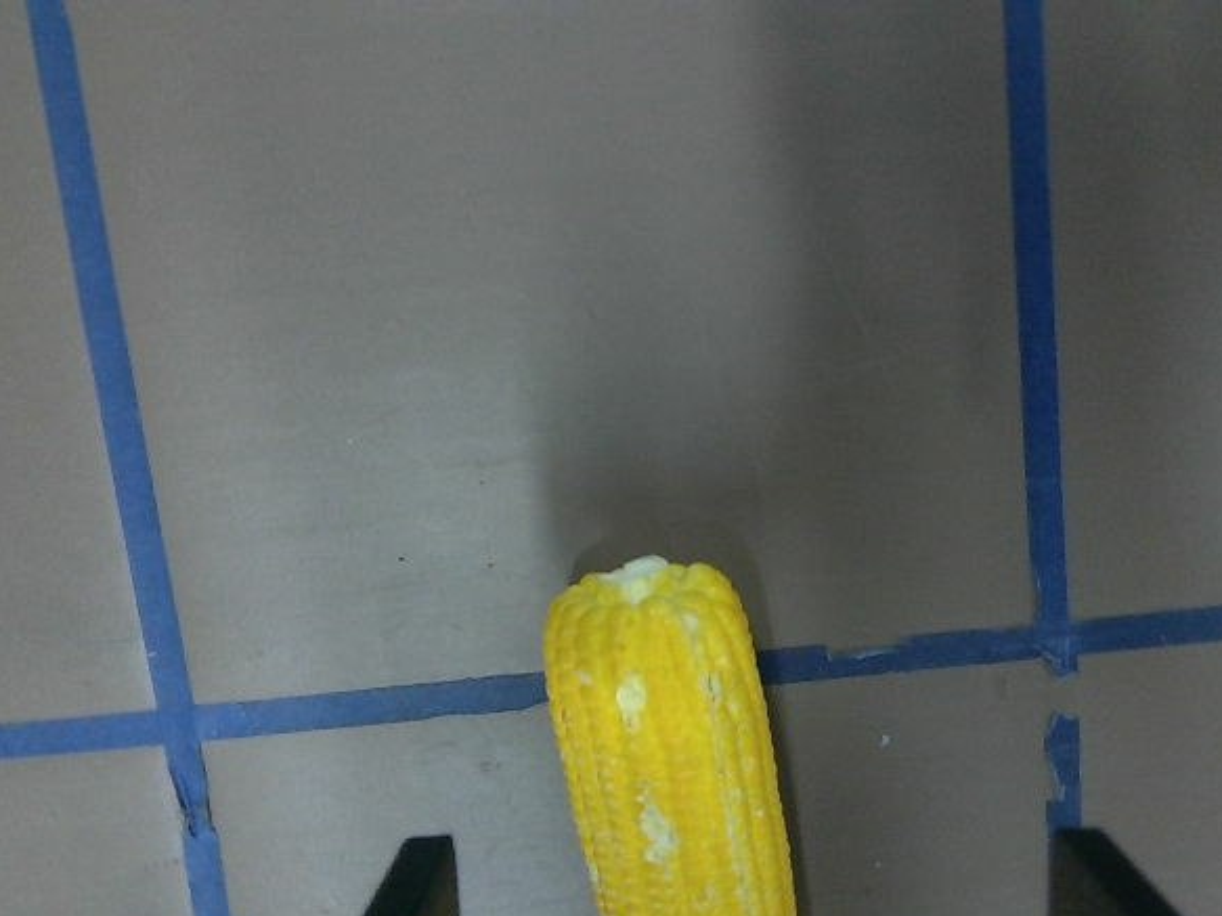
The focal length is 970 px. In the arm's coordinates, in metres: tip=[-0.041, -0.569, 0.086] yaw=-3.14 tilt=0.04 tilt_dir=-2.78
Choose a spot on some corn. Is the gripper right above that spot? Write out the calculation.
Corn: at (657, 707)
Where the gripper would land: (719, 740)
Offset right in the image ≈ -0.013 m
Offset up in the image ≈ 0.008 m
Image right, in the arm's axes = (cos(yaw), sin(yaw)) = (cos(-3.14), sin(-3.14)) = (-1.000, -0.002)
Image up, in the arm's axes = (-sin(yaw), cos(yaw)) = (0.002, -1.000)
Move = offset right × image right + offset up × image up = -0.013 × (-1.000, -0.002) + 0.008 × (0.002, -1.000) = (0.013, -0.008) m
New position = tip + move = (-0.041, -0.569) + (0.013, -0.008) = (-0.028, -0.577) m
Distance to move = √(0.013² + (-0.008)²) = 0.015 m
Lined up (within 0.02 m)? 0.015 < 0.02, so yes
